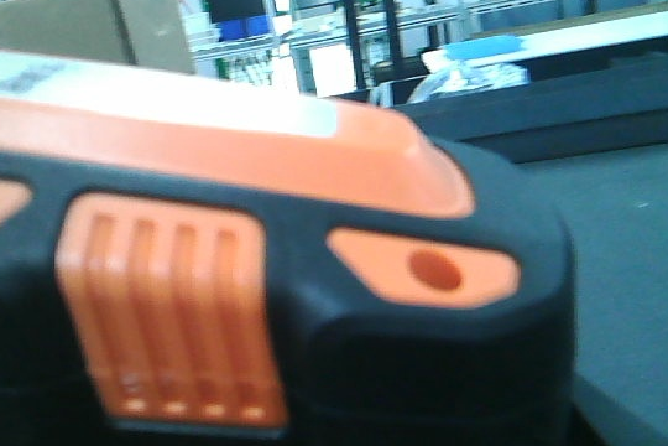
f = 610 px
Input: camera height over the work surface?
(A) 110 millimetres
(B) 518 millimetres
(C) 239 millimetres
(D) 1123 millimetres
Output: (C)
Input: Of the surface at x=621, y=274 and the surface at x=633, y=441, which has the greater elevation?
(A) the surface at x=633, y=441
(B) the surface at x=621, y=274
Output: (A)
